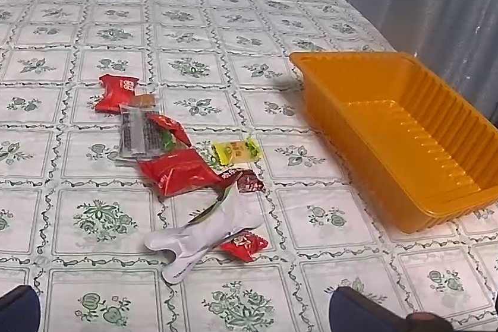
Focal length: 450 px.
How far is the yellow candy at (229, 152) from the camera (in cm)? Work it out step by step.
Actual size ~ 5.1 cm
Edge pixels: (213, 155), (260, 149)
Size in the image = sqrt((260 - 213)**2 + (155 - 149)**2) = 47 px
Depth = focal length * actual size / size in the image = 450 * 5.1 / 47 = 48.8 cm
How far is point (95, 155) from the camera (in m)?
0.44
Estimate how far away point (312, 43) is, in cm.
68.3
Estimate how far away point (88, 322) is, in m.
0.31
